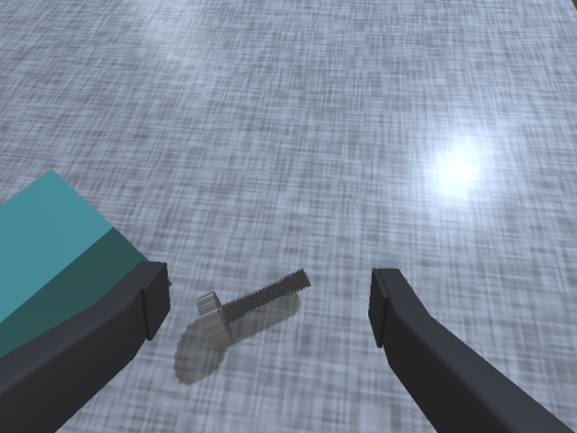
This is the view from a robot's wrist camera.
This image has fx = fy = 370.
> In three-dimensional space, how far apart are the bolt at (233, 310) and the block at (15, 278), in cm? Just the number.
8.3
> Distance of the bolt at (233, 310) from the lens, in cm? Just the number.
16.9
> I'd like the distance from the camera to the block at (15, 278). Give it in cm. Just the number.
13.0
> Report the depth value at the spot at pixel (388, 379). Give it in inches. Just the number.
6.5
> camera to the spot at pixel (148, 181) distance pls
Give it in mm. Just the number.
228
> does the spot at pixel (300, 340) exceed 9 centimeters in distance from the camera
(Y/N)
Y
